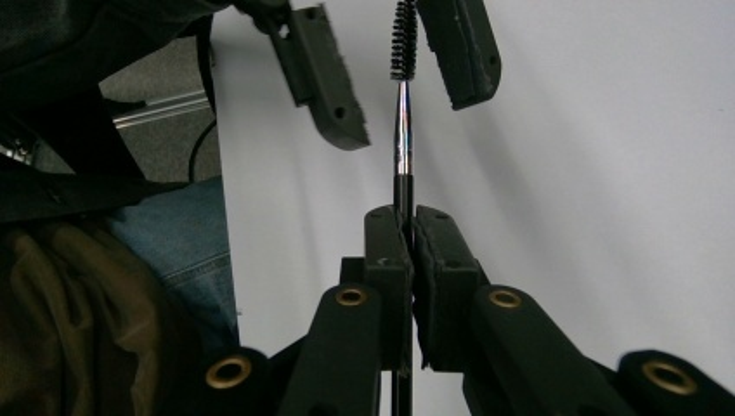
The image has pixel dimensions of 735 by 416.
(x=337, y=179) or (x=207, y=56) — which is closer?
(x=337, y=179)

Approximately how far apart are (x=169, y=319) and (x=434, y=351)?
25.7 centimetres

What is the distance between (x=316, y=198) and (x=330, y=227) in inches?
0.90

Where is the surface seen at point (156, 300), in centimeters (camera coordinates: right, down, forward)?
(-15.3, 6.7, 27.4)

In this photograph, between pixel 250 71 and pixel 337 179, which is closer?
pixel 337 179

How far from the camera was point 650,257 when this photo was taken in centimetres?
19.9

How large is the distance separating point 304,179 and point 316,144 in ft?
0.092

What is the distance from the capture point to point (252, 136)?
0.864 feet

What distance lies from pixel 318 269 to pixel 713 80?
287 millimetres

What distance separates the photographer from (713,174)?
217 mm

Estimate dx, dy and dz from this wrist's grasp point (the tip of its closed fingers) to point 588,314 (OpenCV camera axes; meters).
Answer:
(0.103, 0.045, 0.076)

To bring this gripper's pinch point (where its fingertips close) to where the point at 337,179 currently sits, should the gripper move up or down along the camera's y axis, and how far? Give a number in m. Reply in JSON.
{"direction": "up", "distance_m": 0.027}

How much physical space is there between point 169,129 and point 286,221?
106.8cm

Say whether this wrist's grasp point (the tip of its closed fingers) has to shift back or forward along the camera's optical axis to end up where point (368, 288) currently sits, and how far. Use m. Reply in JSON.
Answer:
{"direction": "back", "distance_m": 0.040}

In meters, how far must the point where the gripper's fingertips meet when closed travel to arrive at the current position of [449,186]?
0.127

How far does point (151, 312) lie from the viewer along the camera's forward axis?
0.265m

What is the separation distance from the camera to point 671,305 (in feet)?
0.612

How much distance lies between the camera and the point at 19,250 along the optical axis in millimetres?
252

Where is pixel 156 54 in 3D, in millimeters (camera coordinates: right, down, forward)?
(-719, -533, 1285)

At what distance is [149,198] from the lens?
14.74 inches

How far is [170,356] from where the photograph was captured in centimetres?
26.3

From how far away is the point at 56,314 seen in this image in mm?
235

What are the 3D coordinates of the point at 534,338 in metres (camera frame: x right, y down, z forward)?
(0.026, 0.020, 0.058)

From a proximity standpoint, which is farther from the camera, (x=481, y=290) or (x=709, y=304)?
(x=709, y=304)

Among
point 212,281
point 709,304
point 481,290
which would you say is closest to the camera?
point 481,290

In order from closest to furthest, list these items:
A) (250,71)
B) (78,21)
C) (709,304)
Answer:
1. (709,304)
2. (78,21)
3. (250,71)

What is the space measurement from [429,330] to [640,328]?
0.164 m
